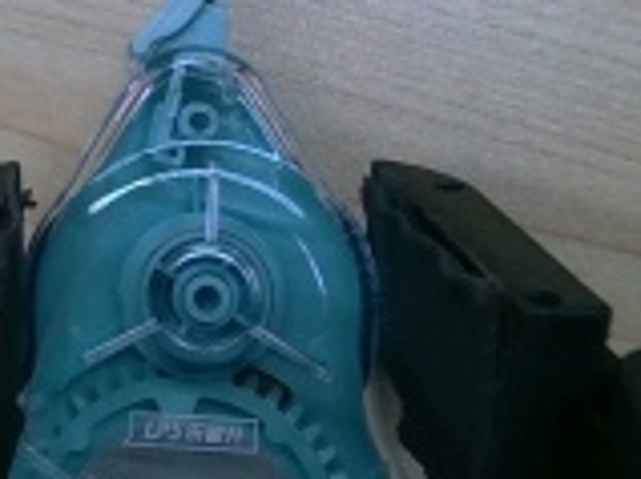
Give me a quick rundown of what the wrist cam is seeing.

A teal plastic item with a clear cover, round hub and gear teeth sits between two dark gripper jaws, with its narrow tip pointing toward the top of the frame. The surface behind it looks like light wood grain. The image is a bit blurry, and the jaws are cut off at the left and right edges.

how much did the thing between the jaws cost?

I can't tell its price from a photo.

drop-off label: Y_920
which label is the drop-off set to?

Y_920

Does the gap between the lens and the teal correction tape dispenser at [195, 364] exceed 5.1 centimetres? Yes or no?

Yes.

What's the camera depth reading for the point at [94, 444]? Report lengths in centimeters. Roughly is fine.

Roughly 8 centimetres.

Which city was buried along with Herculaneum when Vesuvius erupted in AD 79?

Pompeii

